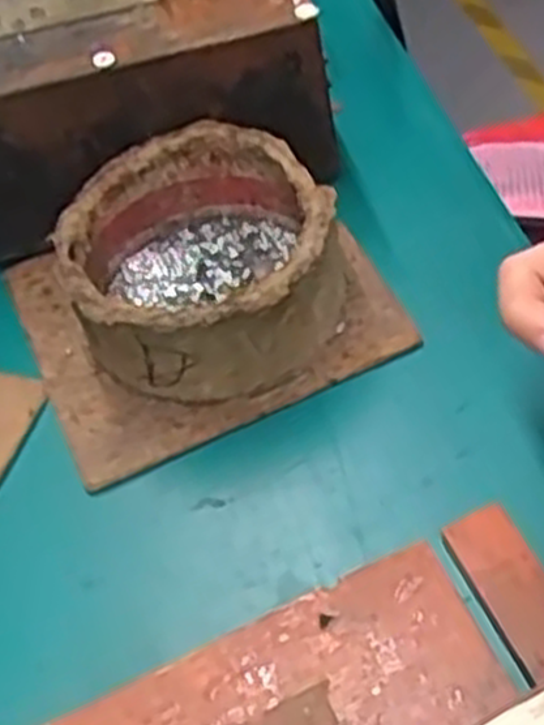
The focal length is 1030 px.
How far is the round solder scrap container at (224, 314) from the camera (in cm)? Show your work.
Endpoints: (55, 258), (344, 258)
Actual span ~ 9.0 cm
Span in the image = 344 - 55 = 289 px
Depth = focal length * actual span / span in the image = 1030 * 9.0 / 289 = 32.1 cm
